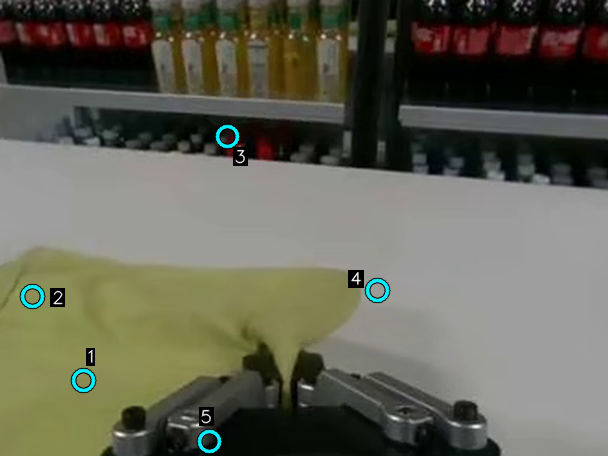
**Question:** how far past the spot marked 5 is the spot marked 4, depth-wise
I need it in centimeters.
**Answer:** 19.5 cm

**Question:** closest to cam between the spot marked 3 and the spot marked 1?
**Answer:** the spot marked 1

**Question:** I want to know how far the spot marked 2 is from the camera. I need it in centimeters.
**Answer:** 31.1 cm

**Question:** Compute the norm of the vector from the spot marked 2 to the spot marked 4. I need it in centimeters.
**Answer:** 23.0 cm

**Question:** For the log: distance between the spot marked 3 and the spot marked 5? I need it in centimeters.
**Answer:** 108.9 cm

